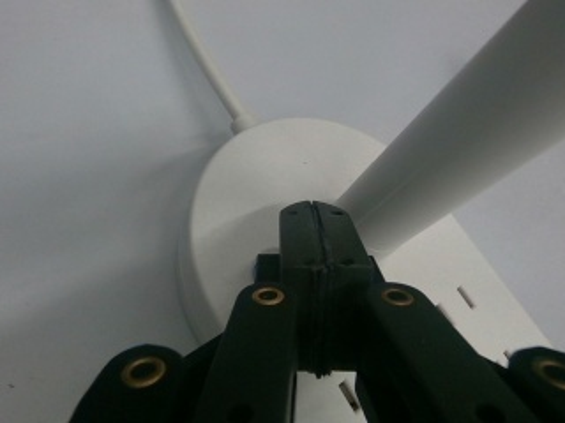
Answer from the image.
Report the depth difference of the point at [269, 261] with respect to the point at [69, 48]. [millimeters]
-65 millimetres
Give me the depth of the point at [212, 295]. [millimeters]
102 millimetres
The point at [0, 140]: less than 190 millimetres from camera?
Yes
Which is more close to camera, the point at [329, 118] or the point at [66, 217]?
The point at [66, 217]
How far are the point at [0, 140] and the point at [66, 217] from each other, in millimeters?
38 millimetres
